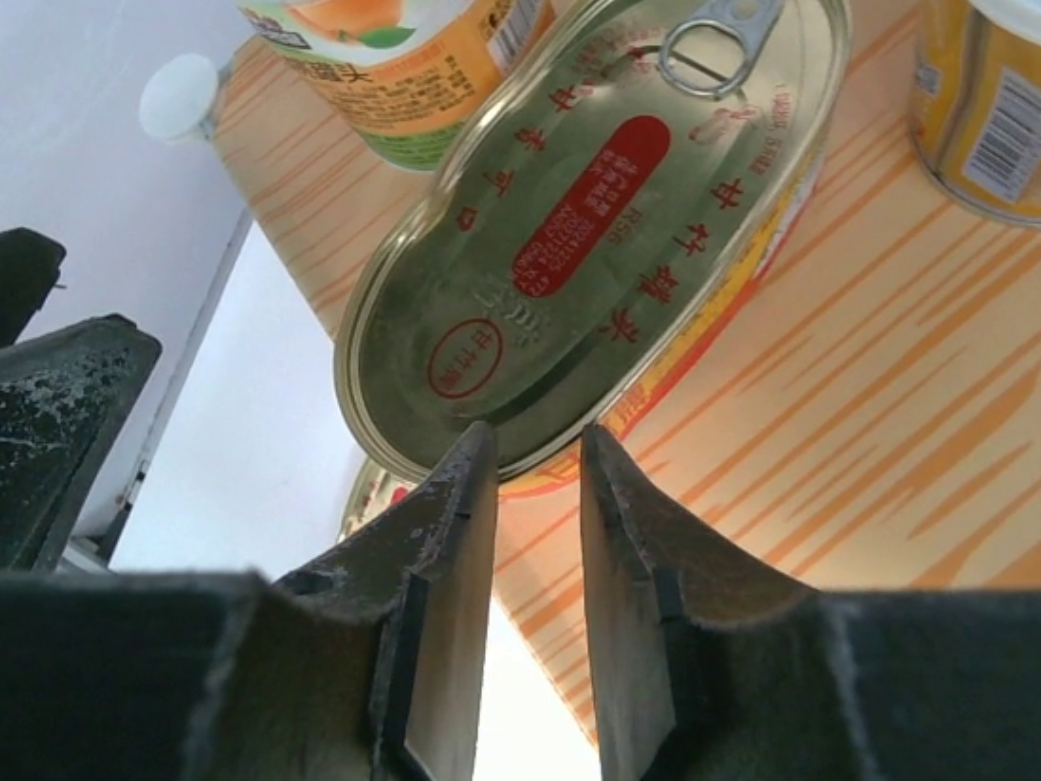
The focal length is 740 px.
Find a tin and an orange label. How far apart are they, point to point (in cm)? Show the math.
Tin: pixel (607, 209), depth ≈ 16.5 cm
Orange label: pixel (406, 50), depth ≈ 17.9 cm
Difference across the image ≈ 6.3 cm
Depth difference = 17.9 - 16.5 = 1.4 cm
Distance = √(difference across the image² + depth difference²) = √(6.3² + 1.4²) = 6.5 cm
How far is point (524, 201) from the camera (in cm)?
17.2
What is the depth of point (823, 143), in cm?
16.2
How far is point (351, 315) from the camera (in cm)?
17.3
